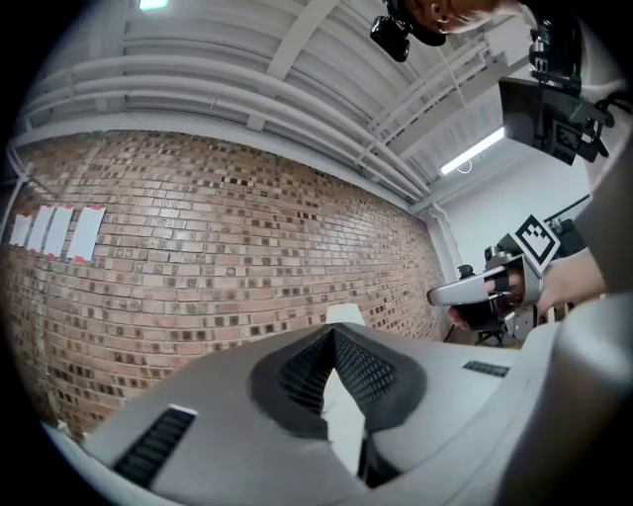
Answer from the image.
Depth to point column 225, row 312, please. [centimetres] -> 59.2
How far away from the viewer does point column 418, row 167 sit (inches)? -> 81.2
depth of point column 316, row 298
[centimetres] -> 88.7
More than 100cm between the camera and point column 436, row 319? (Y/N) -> Y
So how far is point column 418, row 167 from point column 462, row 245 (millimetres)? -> 1540
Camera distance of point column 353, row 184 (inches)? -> 63.7
